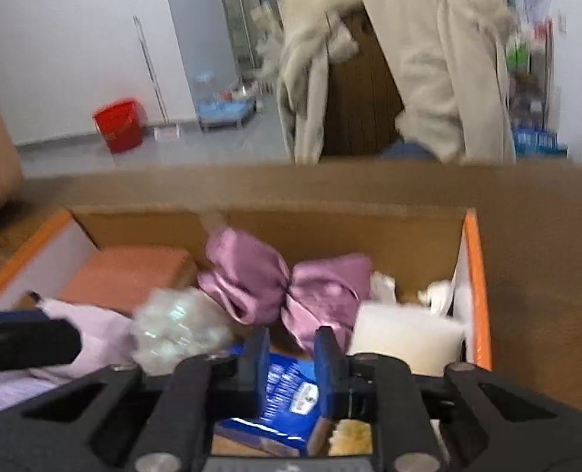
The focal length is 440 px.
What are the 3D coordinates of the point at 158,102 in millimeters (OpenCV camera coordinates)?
(-877, -890, 2744)

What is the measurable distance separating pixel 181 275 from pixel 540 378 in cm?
25.8

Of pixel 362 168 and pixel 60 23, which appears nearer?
pixel 362 168

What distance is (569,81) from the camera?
127.3 centimetres

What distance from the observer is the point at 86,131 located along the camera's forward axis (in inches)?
118.01

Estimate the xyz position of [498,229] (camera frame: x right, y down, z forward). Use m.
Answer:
(0.178, -0.005, 0.349)

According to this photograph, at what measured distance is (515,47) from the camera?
1417 mm

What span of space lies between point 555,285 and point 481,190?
0.467 ft

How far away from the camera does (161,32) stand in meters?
2.446

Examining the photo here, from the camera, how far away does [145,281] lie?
316mm

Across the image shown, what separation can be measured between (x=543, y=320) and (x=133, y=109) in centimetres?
289.4

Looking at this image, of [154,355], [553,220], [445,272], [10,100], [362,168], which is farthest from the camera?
[10,100]

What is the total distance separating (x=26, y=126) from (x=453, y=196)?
3.695 metres

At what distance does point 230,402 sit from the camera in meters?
0.089

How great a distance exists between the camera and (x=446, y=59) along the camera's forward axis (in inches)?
31.99

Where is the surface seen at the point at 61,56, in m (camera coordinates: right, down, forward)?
(-1.642, -1.286, 2.661)

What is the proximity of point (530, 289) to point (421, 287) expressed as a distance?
8.5 cm

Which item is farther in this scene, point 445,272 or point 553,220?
point 553,220

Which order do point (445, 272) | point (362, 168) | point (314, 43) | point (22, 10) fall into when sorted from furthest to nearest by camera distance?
point (22, 10)
point (314, 43)
point (362, 168)
point (445, 272)

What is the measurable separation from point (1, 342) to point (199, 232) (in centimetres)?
21.8

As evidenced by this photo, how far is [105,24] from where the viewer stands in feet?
8.070

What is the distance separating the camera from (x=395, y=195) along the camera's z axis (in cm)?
41.6

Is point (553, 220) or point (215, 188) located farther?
point (215, 188)
